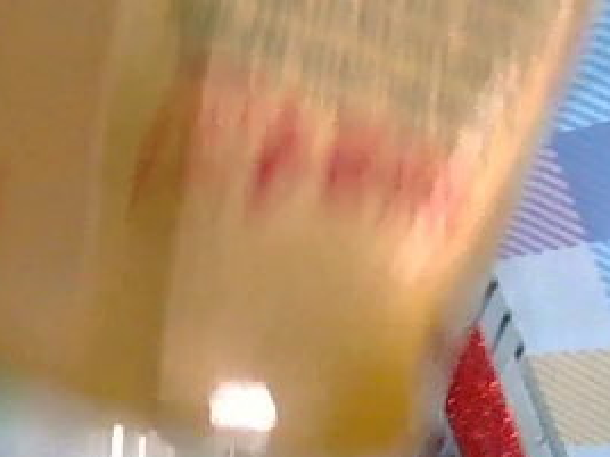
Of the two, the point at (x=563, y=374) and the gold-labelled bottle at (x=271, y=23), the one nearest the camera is the gold-labelled bottle at (x=271, y=23).
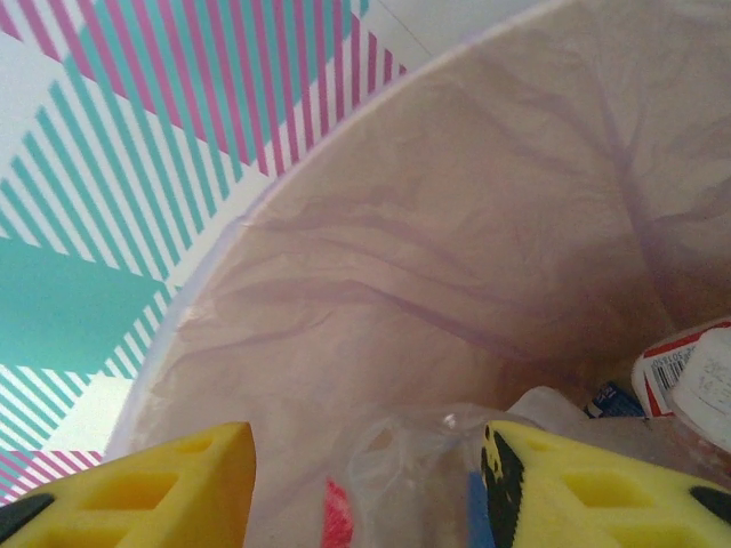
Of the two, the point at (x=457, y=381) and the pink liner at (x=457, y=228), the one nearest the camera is the pink liner at (x=457, y=228).
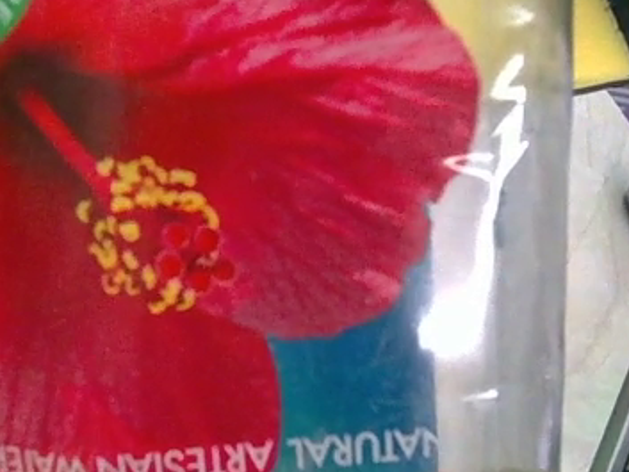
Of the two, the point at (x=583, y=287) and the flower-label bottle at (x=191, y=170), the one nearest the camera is the flower-label bottle at (x=191, y=170).
